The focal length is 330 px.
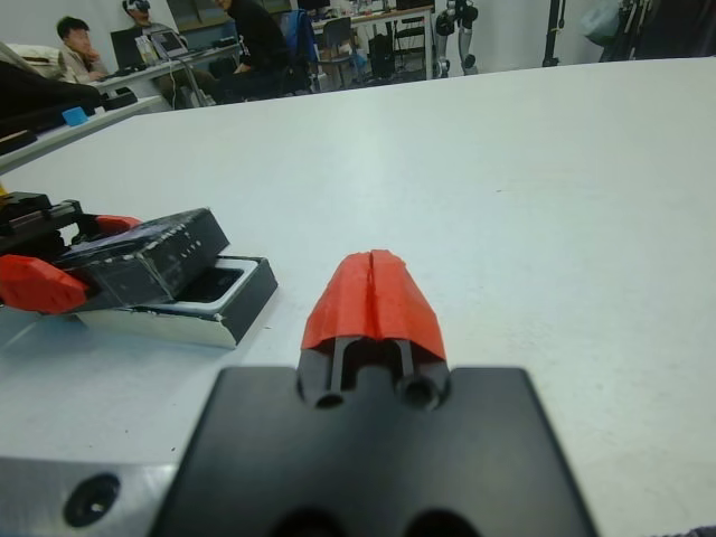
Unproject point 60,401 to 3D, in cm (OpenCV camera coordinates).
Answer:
(-15.0, 5.4, 16.0)

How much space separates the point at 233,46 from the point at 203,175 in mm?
2895

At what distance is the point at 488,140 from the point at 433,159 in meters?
0.063

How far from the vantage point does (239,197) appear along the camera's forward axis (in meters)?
0.316

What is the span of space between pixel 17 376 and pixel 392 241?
0.747ft

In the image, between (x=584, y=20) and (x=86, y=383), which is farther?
(x=584, y=20)

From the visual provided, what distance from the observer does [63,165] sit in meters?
0.530

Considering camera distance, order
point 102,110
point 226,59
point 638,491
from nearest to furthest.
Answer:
point 638,491, point 102,110, point 226,59

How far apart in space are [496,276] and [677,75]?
0.472 metres

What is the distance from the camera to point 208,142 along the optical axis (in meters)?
0.485

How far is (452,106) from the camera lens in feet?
1.421

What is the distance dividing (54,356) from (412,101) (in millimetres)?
494

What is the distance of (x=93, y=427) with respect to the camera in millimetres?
146

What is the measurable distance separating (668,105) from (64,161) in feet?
2.771

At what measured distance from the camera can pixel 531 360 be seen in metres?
0.136

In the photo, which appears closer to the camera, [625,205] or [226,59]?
[625,205]

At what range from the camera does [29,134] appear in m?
0.749

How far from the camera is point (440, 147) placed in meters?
0.334

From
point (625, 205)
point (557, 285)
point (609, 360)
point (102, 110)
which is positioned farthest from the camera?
point (102, 110)

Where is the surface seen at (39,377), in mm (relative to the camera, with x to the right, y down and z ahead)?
(-176, 47, 175)

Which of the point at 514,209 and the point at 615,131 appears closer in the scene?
the point at 514,209

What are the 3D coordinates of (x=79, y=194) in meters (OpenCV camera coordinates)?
(-0.354, -0.118, 0.405)

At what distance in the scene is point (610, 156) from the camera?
0.265 m
